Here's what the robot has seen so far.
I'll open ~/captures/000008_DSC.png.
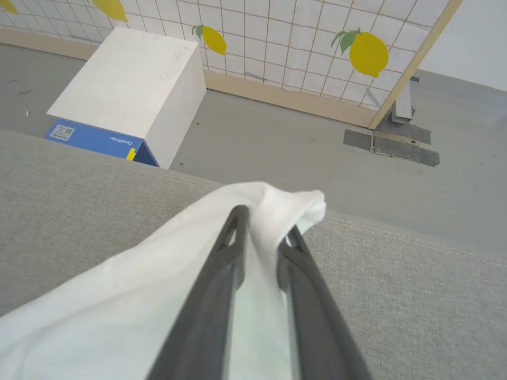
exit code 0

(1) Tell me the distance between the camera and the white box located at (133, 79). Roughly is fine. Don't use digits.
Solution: fifty-five centimetres
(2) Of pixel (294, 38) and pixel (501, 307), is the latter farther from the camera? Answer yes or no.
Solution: no
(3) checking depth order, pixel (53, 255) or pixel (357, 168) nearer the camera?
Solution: pixel (53, 255)
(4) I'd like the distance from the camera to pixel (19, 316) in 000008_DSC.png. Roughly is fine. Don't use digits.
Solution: fifteen centimetres
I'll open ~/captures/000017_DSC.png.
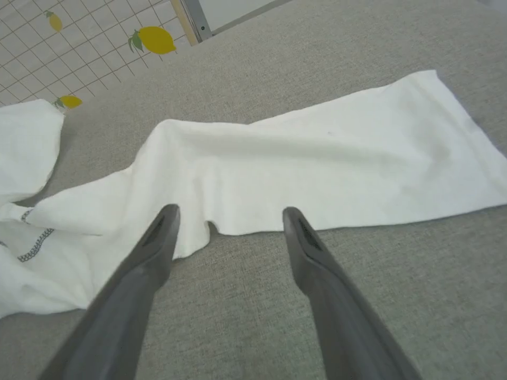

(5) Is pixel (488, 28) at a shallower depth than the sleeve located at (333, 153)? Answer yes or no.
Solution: no
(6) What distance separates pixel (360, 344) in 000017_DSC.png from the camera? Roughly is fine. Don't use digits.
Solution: six centimetres
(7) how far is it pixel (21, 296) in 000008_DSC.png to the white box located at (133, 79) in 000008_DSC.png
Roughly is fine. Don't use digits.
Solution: fifty centimetres
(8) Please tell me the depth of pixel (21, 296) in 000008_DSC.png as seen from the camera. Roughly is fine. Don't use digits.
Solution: seventeen centimetres
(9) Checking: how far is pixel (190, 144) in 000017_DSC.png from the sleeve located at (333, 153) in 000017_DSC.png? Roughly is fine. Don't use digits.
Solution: ten centimetres
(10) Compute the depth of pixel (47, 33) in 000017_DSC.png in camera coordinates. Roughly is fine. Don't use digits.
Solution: fifty-nine centimetres
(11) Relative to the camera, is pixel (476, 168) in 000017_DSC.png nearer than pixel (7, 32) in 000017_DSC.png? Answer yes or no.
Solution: yes
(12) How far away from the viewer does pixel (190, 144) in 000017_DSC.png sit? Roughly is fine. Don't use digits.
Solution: nineteen centimetres
